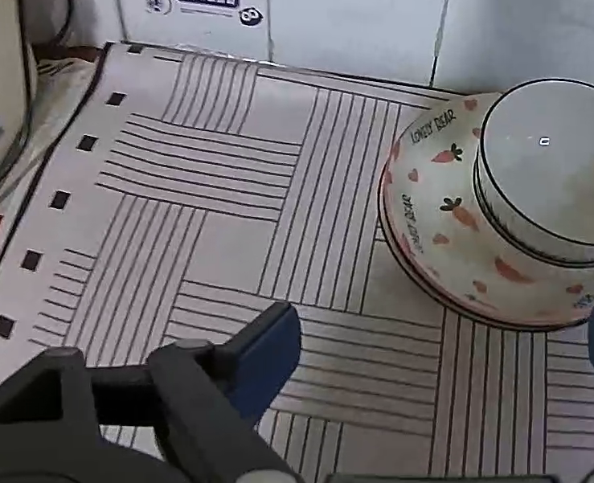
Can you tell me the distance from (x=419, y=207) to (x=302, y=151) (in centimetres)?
12.7

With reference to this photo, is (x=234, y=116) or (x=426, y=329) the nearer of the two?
(x=426, y=329)

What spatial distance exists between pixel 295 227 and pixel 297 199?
24 millimetres

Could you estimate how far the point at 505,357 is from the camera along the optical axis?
0.37 metres

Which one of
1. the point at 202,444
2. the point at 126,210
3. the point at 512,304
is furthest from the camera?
the point at 126,210

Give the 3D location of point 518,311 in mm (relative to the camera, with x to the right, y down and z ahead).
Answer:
(128, 43, 335)

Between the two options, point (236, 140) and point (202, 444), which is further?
point (236, 140)

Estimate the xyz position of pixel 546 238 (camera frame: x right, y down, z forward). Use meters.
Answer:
(0.140, 0.000, 0.320)

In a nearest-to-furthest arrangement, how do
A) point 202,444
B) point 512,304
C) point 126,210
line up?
point 202,444 < point 512,304 < point 126,210

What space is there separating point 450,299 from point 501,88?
0.797 ft

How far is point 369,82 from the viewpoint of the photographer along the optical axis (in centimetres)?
51.9

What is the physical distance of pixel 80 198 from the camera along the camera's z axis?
45.1cm

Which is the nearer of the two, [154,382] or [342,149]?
[154,382]

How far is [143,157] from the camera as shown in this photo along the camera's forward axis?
0.47m

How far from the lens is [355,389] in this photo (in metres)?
0.36

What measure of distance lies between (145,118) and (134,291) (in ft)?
0.53

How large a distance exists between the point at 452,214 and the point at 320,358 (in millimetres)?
127

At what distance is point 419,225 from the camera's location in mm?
376

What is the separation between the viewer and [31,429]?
7.5cm

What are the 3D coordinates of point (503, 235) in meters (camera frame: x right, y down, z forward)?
(0.120, -0.003, 0.338)

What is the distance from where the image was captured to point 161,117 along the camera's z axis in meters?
0.50

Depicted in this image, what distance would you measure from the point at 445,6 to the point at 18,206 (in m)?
0.39

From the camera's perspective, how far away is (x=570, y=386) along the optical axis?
35.4 centimetres
